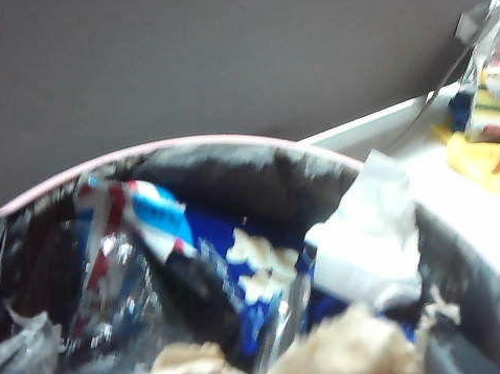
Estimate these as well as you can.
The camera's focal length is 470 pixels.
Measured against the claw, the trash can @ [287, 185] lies right.
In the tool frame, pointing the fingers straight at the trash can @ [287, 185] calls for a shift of 1.1 centimetres to the right and 7.1 centimetres down.
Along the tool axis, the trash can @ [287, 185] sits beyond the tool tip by 15.5 centimetres.
